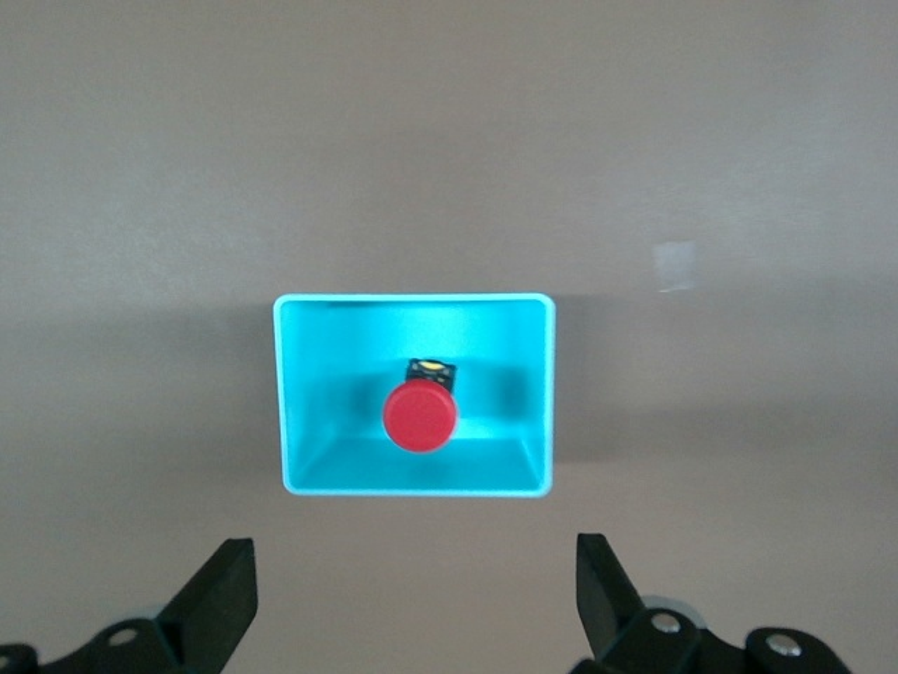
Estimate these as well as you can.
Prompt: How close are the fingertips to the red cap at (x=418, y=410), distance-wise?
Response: 11.4 centimeters

